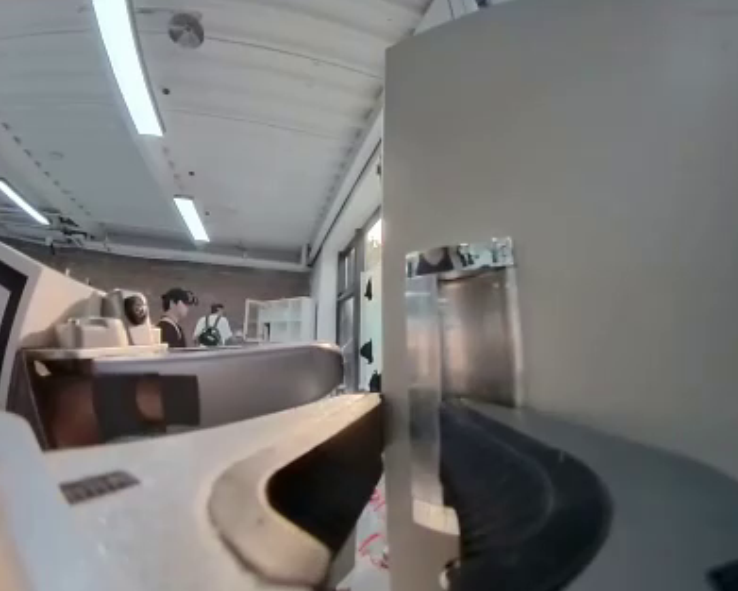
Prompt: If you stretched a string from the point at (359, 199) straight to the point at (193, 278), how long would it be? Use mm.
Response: approx. 3269 millimeters

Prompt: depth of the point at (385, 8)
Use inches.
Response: approx. 43.2 inches

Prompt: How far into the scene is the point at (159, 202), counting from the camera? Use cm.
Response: approx. 312.9 centimeters

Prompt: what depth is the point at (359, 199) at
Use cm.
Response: approx. 266.7 centimeters

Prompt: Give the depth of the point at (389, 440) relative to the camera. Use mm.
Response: approx. 113 millimeters

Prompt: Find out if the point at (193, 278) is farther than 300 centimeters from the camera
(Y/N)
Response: Y

